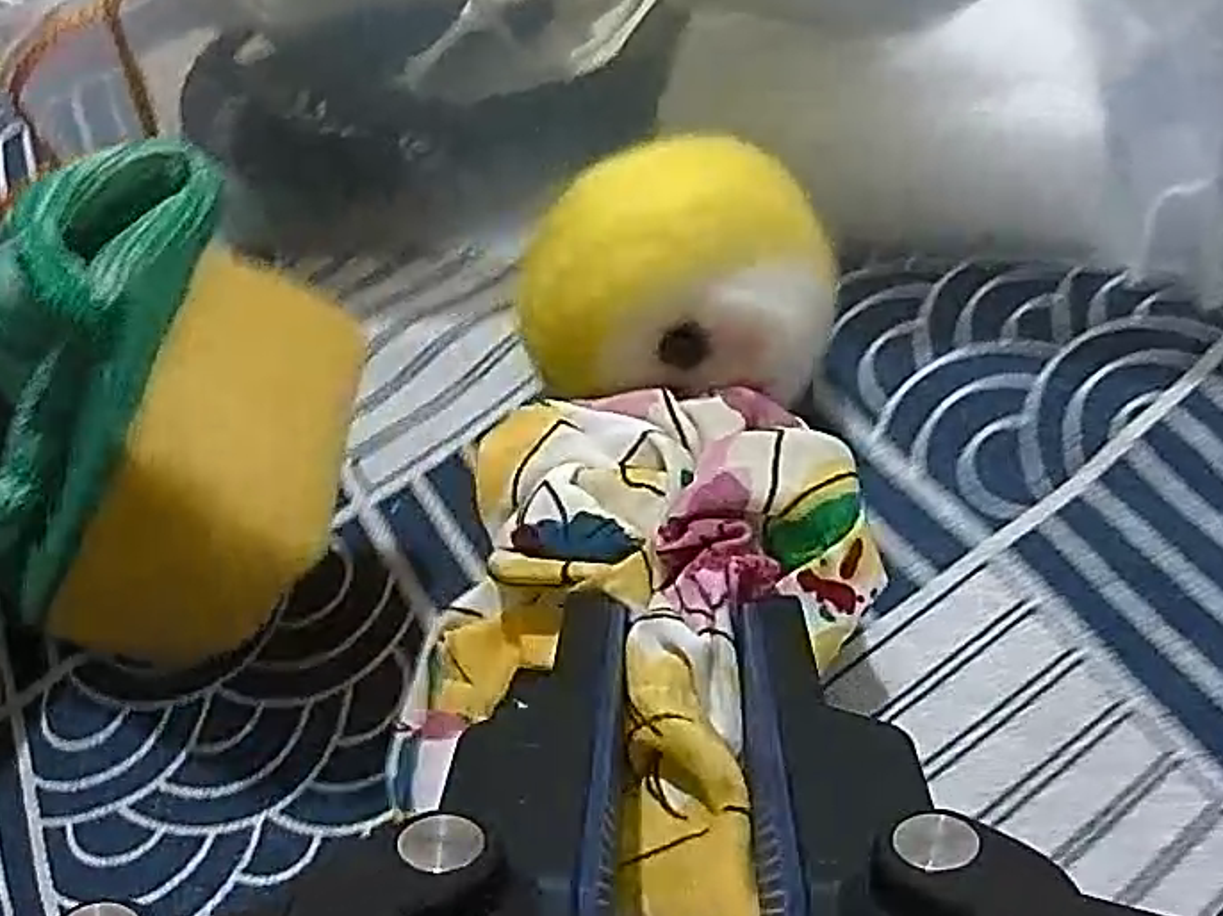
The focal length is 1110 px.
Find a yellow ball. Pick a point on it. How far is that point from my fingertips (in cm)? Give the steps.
Where the fingertips would meet: pixel (678, 674), depth ≈ 12.9 cm
Yellow ball: pixel (683, 266), depth ≈ 14.3 cm
Ahead = object depth − fingertip depth = 14.3 − 12.9 = 1.4 cm
Right of the fingertips ≈ 0.1 cm
Down from the fingertips ≈ -5.0 cm
Total distance = √(ahead² + right² + down²) = √(1.4² + 0.1² + (-5.0)²) = 5.2 cm
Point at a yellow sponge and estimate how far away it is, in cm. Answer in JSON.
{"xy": [209, 523], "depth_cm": 13.4}
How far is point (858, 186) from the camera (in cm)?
18.1
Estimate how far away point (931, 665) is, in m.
0.14
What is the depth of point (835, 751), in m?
0.09
